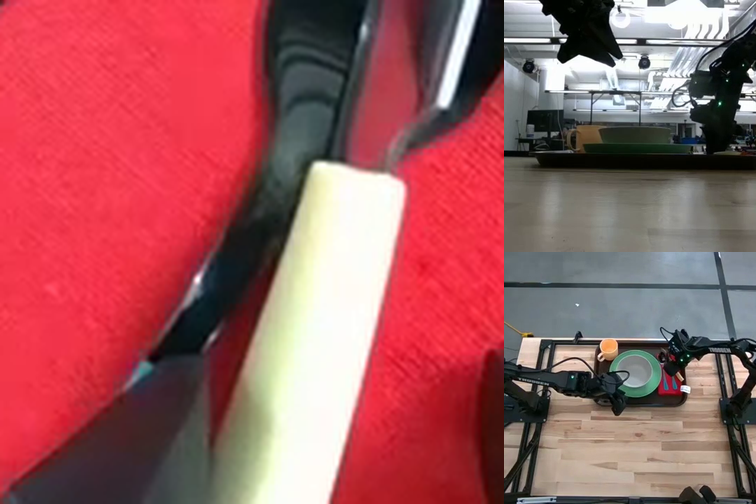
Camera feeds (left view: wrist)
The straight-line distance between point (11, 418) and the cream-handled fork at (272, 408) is three centimetres.
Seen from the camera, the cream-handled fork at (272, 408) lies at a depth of ten centimetres.
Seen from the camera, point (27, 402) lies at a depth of twelve centimetres.
